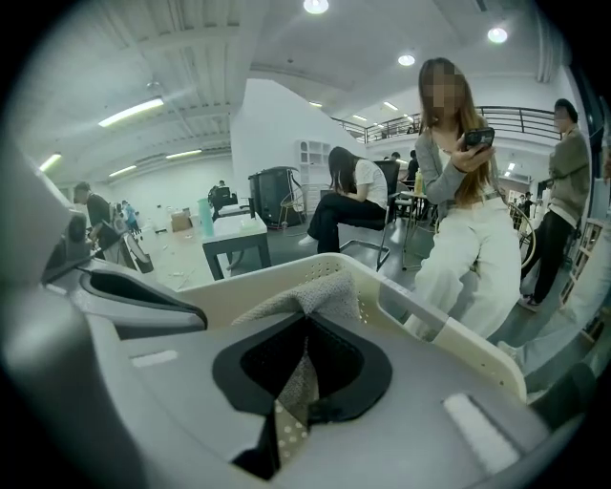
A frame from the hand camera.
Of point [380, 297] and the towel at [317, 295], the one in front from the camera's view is the towel at [317, 295].
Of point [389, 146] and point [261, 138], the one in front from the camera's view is point [261, 138].
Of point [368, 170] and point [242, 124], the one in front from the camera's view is point [368, 170].
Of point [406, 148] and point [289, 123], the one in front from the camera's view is point [289, 123].
